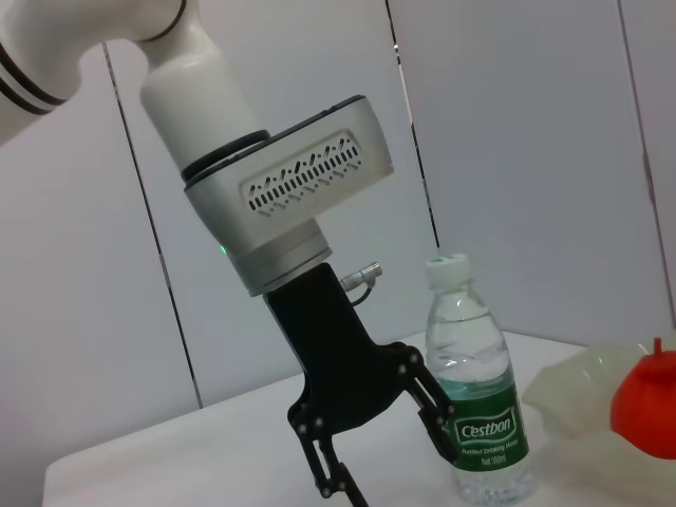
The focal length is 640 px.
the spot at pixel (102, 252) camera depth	830 millimetres
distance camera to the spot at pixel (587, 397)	538 millimetres
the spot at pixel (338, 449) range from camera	630 millimetres
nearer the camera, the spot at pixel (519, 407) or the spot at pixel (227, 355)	the spot at pixel (519, 407)
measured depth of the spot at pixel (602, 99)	656 millimetres
